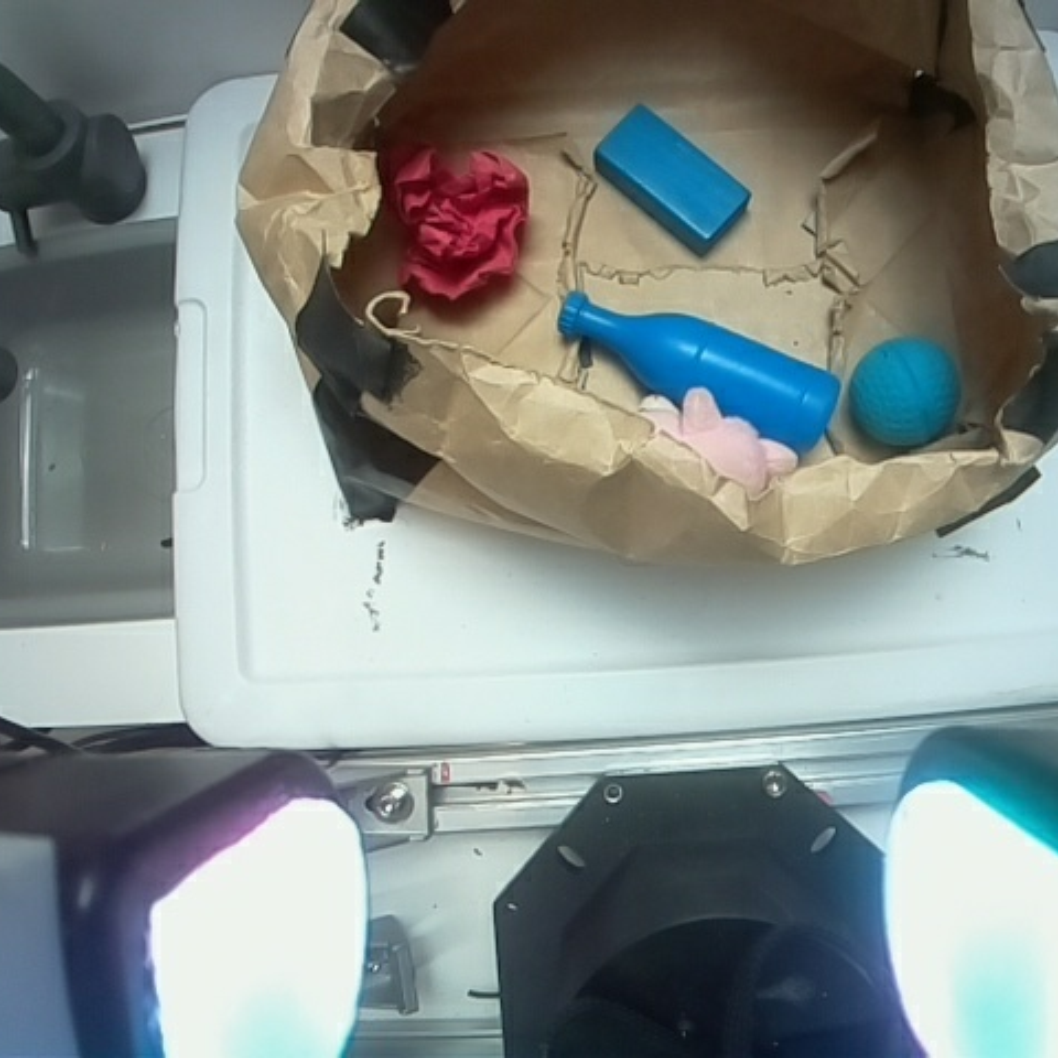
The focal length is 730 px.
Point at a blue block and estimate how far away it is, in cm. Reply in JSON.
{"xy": [673, 175], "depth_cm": 30.3}
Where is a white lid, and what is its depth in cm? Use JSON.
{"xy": [660, 640], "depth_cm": 29.4}
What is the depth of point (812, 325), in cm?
30.6
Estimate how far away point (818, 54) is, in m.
0.30
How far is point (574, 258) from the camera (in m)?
0.31
